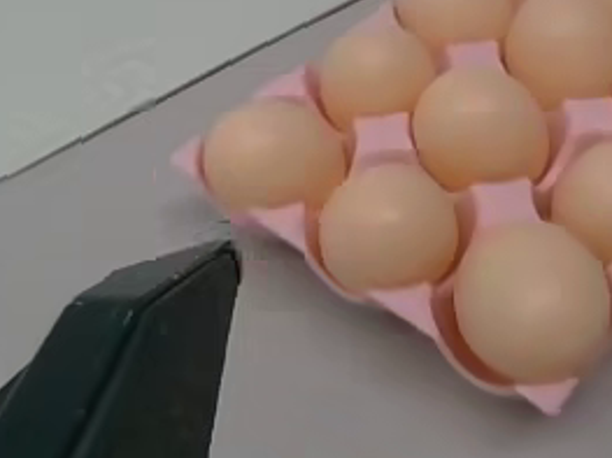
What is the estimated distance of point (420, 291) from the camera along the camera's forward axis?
232mm

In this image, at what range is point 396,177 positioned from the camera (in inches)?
9.46

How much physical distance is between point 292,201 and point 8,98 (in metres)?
0.13

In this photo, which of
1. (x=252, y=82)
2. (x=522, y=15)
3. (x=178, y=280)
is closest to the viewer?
(x=178, y=280)

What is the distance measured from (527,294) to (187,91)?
164mm

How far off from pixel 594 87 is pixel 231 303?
7.94 inches

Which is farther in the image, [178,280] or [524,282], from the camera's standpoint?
[524,282]

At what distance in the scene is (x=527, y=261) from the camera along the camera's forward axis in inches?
8.83

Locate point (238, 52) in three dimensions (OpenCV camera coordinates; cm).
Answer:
(-2.4, -6.6, 35.1)

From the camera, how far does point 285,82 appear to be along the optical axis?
0.934ft

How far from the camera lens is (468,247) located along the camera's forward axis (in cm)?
24.4

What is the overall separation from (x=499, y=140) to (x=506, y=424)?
0.08 m

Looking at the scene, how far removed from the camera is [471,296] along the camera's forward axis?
0.744 feet

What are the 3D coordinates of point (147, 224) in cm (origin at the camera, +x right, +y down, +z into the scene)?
(-4.7, -0.1, 28.9)

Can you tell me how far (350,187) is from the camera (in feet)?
0.78

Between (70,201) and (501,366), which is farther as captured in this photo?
(70,201)

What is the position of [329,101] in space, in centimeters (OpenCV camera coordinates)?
(0.8, -3.8, 27.7)

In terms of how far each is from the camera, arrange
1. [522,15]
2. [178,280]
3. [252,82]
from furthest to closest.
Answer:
[252,82]
[522,15]
[178,280]

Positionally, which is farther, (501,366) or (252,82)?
(252,82)

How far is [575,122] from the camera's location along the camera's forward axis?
0.26 metres

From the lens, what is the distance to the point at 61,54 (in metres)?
0.35

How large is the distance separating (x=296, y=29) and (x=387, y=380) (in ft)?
0.55

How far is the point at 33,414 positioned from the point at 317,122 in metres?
0.20
